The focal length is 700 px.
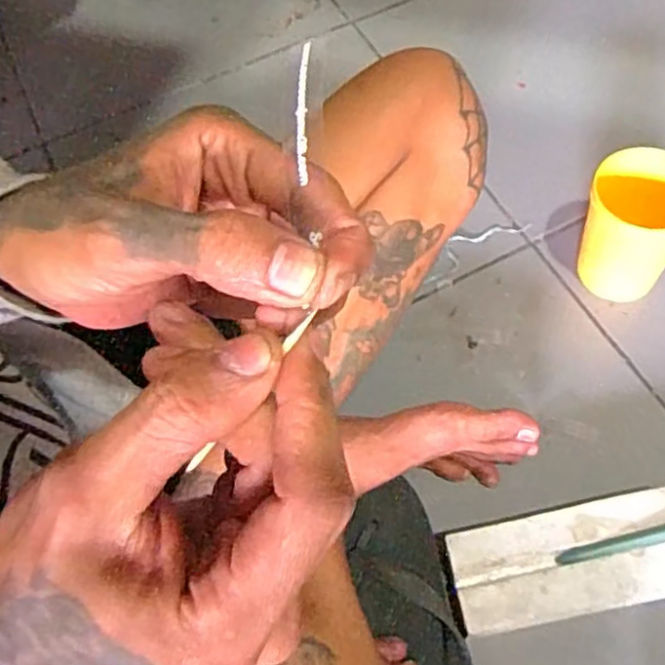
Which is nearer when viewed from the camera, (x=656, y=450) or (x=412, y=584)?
(x=412, y=584)

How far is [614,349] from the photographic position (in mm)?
618

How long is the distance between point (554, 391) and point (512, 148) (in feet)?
0.95

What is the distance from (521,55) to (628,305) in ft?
1.17

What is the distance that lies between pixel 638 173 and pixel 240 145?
45.7cm

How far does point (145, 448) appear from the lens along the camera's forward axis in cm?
18.4

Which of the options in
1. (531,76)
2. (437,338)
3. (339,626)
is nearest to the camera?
(339,626)

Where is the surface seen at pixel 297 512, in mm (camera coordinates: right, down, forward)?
(-8, 44, 175)

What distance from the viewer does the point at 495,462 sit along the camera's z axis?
56.4 centimetres

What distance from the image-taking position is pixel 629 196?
0.56 metres

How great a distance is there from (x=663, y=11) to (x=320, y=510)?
869mm

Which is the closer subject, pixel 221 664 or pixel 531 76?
pixel 221 664

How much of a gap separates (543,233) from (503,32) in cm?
31.2

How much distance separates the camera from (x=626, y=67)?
2.557 ft

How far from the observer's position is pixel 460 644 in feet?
1.60

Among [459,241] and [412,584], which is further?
[459,241]

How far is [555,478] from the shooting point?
0.57m

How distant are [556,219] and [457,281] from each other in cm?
12.6

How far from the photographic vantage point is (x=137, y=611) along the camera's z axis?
0.18m

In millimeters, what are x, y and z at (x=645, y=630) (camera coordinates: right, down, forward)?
(232, 220, 507)

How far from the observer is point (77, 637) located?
0.631ft

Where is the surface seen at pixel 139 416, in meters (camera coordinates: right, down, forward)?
(-0.049, 0.021, 0.182)

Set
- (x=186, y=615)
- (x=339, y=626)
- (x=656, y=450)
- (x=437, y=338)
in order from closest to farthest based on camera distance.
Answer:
(x=186, y=615) < (x=339, y=626) < (x=656, y=450) < (x=437, y=338)
